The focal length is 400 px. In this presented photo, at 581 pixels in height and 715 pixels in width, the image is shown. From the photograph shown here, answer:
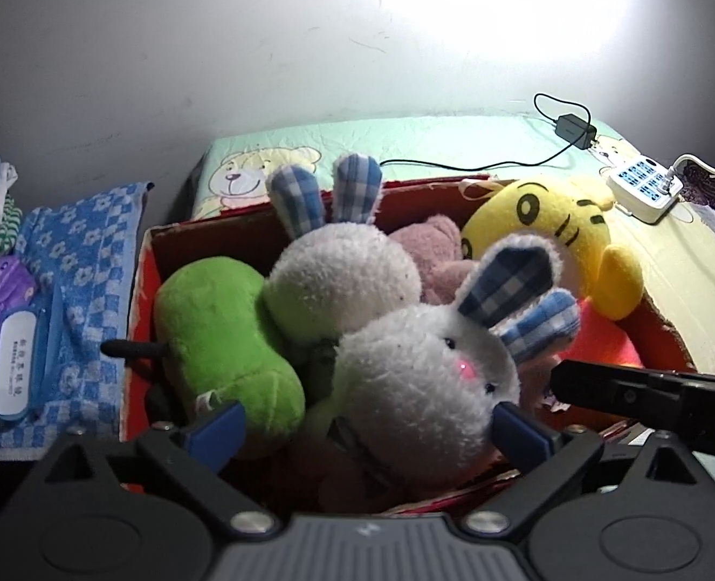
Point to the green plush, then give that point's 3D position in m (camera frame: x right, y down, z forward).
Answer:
(228,336), at (-0.061, 0.021, 0.183)

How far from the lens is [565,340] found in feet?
0.55

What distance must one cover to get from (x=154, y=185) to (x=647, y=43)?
984mm

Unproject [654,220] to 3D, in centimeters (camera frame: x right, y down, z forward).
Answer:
(42.2, -10.5, 45.3)

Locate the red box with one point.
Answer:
(140,294)

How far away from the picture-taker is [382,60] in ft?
1.83

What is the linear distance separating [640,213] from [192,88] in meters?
0.68

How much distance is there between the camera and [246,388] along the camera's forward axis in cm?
15.8

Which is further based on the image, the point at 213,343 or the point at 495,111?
the point at 495,111

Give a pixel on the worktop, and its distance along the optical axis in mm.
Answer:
(413, 138), 580 mm

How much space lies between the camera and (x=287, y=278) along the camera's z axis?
0.638 ft

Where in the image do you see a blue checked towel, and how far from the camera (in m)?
[84, 250], 0.438 m

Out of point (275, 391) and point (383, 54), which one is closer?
point (275, 391)

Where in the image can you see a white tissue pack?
[17,357]

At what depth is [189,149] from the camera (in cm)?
59.8

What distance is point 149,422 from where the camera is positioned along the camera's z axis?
0.563ft

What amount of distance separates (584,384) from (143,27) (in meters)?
0.65

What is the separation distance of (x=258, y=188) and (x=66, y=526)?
47.7cm

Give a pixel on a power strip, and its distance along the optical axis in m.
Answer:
[643, 186], 0.463 m

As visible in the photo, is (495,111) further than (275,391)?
Yes

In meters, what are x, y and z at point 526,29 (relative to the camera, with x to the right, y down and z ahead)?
(0.283, -0.452, 0.537)

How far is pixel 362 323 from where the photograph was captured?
19.2 centimetres

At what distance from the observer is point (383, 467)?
0.14 metres
